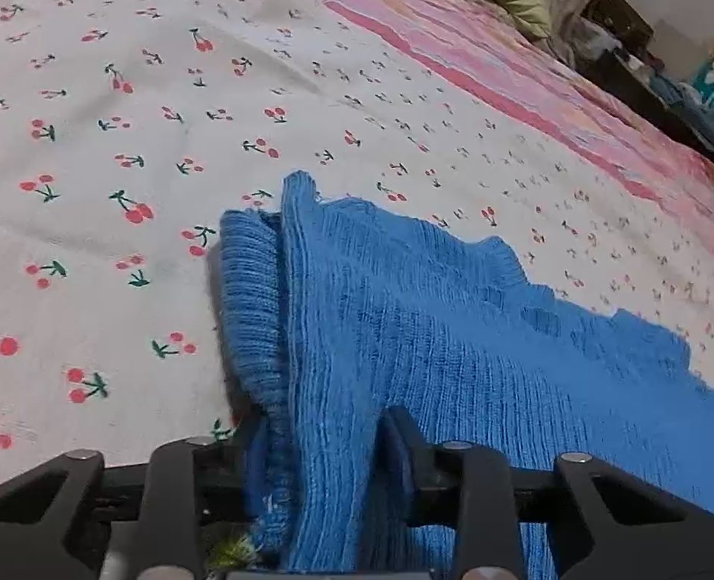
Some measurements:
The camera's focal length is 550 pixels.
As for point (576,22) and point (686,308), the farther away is point (576,22).
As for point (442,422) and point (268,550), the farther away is point (442,422).
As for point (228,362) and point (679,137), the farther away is point (679,137).
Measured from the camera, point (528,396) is 0.196 m away.
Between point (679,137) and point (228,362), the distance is 1.753 m.
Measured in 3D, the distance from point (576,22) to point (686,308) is 1.868 m.
